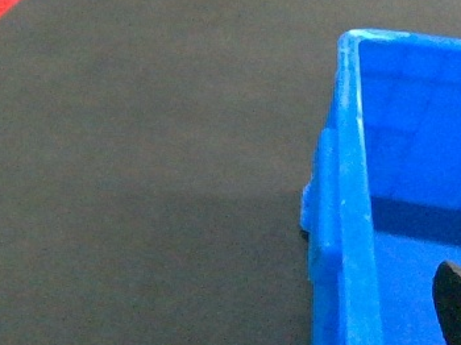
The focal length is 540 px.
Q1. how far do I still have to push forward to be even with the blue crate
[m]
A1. 0.317

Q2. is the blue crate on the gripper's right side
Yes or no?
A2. yes

